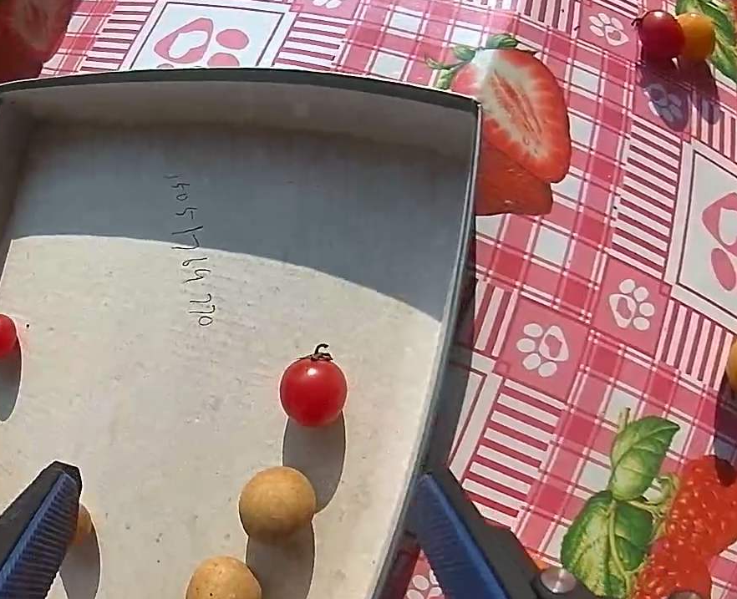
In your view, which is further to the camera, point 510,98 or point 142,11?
point 142,11

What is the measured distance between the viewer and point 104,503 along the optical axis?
171 millimetres

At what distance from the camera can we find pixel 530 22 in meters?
0.19

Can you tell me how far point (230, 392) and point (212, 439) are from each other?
0.060 ft

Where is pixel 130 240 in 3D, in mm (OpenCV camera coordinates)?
(-93, -25, 187)

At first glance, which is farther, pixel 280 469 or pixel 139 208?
pixel 139 208

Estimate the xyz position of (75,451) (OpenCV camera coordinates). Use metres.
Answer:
(-0.115, 0.061, 0.175)

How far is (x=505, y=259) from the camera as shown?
0.18 metres

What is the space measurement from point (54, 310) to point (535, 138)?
20.7 cm

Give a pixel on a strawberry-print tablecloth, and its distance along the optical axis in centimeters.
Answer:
(549, 306), 17.7 centimeters

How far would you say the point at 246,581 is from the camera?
148 millimetres

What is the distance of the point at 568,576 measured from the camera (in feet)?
0.26

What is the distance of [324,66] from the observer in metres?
0.20

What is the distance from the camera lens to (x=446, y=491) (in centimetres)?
10.5

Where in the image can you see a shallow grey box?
(457, 289)

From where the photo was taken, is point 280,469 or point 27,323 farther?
point 27,323

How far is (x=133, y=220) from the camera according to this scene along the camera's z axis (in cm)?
18.8

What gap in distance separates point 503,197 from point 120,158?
6.09 inches

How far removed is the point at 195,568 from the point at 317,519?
0.05 metres
